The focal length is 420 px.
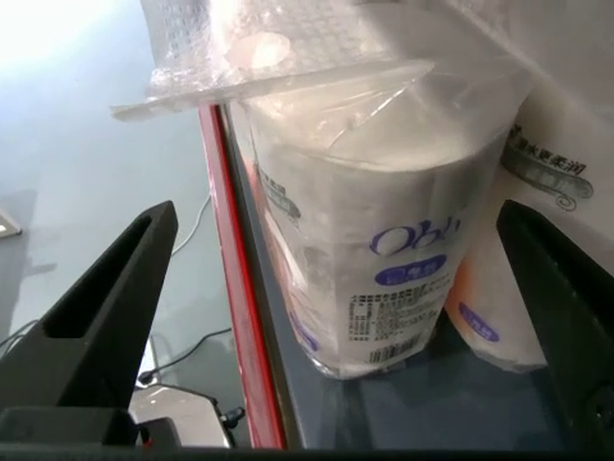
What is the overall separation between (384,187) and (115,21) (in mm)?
2515

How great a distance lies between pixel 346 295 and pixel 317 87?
7.5 cm

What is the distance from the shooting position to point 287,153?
107 mm

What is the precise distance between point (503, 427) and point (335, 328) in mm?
108

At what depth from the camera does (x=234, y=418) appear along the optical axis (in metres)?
0.918

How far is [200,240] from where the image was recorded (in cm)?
136.6

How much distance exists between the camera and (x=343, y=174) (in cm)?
10.3

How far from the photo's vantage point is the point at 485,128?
0.104 m

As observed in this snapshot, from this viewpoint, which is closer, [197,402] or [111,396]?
[111,396]

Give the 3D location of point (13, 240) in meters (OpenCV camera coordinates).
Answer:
(-1.041, 0.034, 1.467)

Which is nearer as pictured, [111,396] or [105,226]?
[111,396]

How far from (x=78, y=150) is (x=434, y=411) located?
5.907 feet

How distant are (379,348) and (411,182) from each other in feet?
0.363

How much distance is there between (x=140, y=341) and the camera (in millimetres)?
99

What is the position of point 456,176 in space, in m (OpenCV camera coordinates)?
(0.037, -0.014, 0.105)

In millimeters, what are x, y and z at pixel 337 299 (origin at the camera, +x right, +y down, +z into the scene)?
(11, 25, 153)

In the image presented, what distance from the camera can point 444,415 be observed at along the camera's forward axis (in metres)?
0.215

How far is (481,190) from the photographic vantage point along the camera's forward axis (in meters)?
0.121

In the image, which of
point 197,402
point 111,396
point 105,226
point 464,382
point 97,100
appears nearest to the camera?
point 111,396

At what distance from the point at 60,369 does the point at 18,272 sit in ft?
5.307

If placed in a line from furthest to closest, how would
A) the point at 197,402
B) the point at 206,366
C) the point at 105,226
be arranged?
the point at 105,226 → the point at 206,366 → the point at 197,402

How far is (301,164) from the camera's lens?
10.7 centimetres
